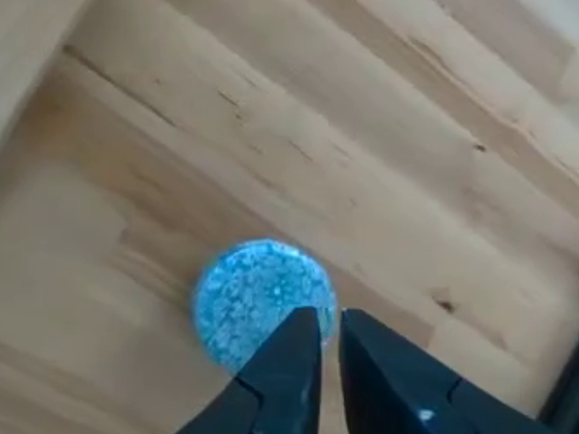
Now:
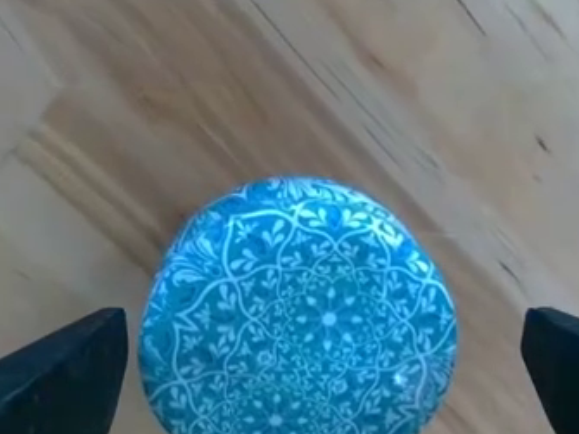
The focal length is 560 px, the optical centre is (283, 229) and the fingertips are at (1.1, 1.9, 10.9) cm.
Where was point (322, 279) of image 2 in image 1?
[270, 274]
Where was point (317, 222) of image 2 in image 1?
[263, 251]
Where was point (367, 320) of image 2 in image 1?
[293, 288]
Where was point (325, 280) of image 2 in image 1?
[272, 274]
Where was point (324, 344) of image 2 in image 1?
[277, 303]
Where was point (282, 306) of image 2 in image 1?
[257, 289]
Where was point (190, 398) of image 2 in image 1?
[226, 341]
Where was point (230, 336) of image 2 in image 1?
[238, 307]
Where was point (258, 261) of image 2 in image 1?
[243, 272]
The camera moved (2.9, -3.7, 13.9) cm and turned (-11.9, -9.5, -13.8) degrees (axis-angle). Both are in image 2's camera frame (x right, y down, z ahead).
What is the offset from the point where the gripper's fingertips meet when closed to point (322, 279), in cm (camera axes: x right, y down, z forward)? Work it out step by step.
Same point in image 1: (270, 274)
Lens distortion: small
With the camera's turn undone = (270, 274) rotated by (11.9, 9.5, 13.8) degrees = (367, 165)
Shift in y = 165 - 279 = -114 px
Pixels from centre = 165 - 229 = -64 px
Depth = (focal length * move down - pixels from centre * move ahead) / shift = (560 * (-3.7) - (-64) * 13.9) / (-114) = (-2072 - (-889.6)) / (-114) = -1182.4 / (-114) = 10.4 cm
Right of the camera = (x - centre x) * depth / focal length = (322 - 283) * 10.4 / 560 = 0.7 cm
Down from the camera = (y - centre y) * depth / focal length = (279 - 229) * 10.4 / 560 = 0.9 cm
From the fingertips = (right, down, depth) - fingertips = (0.7, 0.9, 10.4) - (1.1, 1.9, 10.9) = (-0.4, -1.0, -0.5) cm
Is that point where the fingertips would close? maybe
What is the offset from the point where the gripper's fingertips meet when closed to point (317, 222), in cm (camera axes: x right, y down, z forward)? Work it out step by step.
Same point in image 1: (263, 251)
Lens distortion: small
With the camera's turn undone = (263, 251) rotated by (11.9, 9.5, 13.8) degrees = (366, 140)
Shift in y = 140 - 222 = -82 px
Pixels from centre = 140 - 229 = -89 px
Depth = (focal length * move down - pixels from centre * move ahead) / shift = (560 * (-3.7) - (-89) * 13.9) / (-82) = (-2072 - (-1237.1)) / (-82) = -834.9 / (-82) = 10.2 cm
Right of the camera = (x - centre x) * depth / focal length = (317 - 283) * 10.2 / 560 = 0.6 cm
Down from the camera = (y - centre y) * depth / focal length = (222 - 229) * 10.2 / 560 = -0.1 cm
From the fingertips = (right, down, depth) - fingertips = (0.6, -0.1, 10.2) - (1.1, 1.9, 10.9) = (-0.5, -2.0, -0.7) cm
Is that point where the fingertips would close? no
